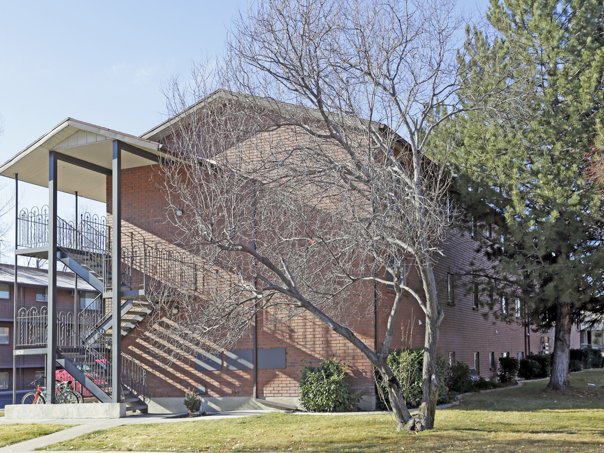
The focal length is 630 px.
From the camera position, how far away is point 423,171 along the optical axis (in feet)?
52.6

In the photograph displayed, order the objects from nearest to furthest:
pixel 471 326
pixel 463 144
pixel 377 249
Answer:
1. pixel 377 249
2. pixel 463 144
3. pixel 471 326

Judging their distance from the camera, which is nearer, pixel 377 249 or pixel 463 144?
pixel 377 249

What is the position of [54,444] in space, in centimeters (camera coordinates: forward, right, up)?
(1127, -442, -390)

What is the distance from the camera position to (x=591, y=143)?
16252 mm

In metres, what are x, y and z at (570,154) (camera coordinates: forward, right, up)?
(16.38, 7.06, 1.90)

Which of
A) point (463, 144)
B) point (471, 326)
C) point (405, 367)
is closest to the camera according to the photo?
point (405, 367)

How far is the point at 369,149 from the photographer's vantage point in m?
10.8

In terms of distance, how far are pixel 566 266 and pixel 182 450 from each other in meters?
11.0

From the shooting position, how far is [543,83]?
17.1 m

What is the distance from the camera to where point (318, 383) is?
1492cm

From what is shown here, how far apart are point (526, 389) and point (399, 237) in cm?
1241

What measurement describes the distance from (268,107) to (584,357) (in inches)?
1310

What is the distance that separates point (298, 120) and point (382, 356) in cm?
464

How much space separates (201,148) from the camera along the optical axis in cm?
1220

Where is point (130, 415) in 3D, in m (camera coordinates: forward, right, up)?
(15.46, -4.22, -4.65)

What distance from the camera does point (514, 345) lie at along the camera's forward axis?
97.2 feet

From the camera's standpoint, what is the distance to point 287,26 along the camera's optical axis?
35.8 ft

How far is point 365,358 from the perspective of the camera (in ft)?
50.7

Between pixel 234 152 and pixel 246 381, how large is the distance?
7.09m

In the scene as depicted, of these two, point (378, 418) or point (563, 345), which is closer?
point (378, 418)

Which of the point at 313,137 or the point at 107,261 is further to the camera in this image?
the point at 107,261

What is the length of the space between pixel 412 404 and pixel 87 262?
926 cm
